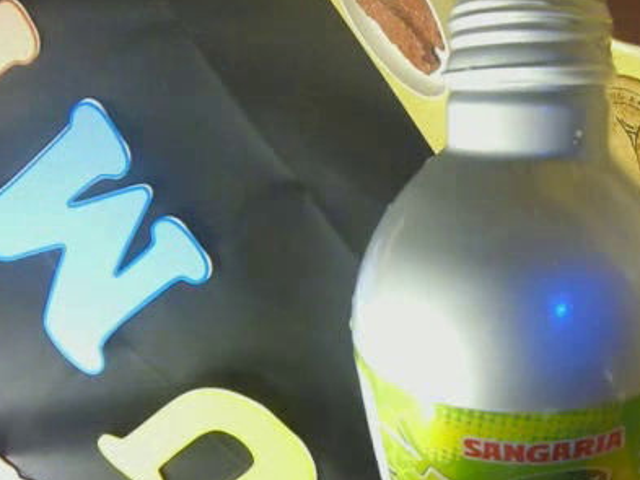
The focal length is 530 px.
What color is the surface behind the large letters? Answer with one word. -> Black
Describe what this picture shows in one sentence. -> A silver metal bottle with a green label stands in front of a black surface decorated with large colorful letters.
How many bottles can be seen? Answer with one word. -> One
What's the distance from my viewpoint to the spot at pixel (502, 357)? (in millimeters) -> Approximately 69mm.
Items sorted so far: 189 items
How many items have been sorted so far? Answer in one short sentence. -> So far, 189 items have been sorted.
